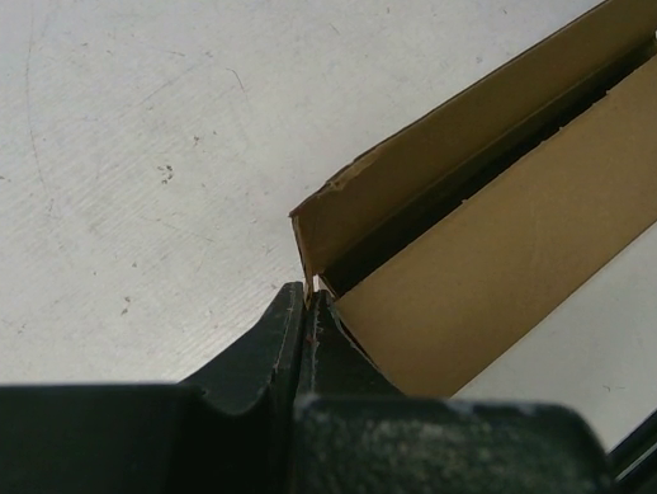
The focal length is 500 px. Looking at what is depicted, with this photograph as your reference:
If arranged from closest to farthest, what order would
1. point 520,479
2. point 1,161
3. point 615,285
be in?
point 520,479 < point 615,285 < point 1,161

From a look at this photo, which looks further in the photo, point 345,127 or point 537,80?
point 345,127

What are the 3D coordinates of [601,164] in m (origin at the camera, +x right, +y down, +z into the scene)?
(0.099, -0.030, 0.180)

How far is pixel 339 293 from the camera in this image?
0.565 ft

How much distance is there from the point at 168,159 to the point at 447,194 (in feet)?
0.596

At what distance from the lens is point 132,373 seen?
0.267 meters

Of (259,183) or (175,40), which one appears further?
(175,40)

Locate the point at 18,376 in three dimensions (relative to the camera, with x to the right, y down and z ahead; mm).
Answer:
(-169, 70, 268)

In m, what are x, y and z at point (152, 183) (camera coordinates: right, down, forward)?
(-0.103, -0.037, 0.290)

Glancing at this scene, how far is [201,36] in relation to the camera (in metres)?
0.310

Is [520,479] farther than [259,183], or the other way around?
[259,183]

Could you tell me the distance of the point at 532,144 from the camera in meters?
0.186

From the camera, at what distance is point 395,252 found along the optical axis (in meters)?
0.175

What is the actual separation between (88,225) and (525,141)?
0.777 ft

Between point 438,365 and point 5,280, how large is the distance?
0.817 ft

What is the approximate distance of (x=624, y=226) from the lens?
17.7cm

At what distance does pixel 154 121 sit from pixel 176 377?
15.1 centimetres

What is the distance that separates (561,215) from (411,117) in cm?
13.9

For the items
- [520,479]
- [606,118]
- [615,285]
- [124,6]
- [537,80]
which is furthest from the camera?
[124,6]

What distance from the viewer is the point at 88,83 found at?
1.004 feet

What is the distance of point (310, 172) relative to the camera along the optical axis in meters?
0.289

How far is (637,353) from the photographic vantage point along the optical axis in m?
0.260
